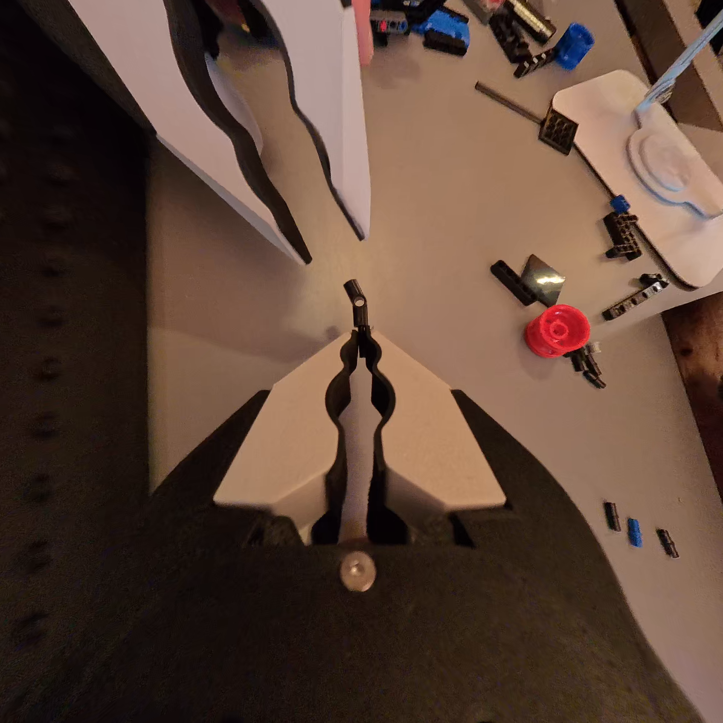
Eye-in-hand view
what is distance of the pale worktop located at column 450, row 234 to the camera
~215 mm.
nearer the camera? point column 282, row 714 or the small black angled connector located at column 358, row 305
Point column 282, row 714.
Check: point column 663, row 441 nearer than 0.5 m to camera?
Yes.
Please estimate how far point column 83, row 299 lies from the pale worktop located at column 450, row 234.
~210 mm.
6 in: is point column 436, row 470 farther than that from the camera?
No.
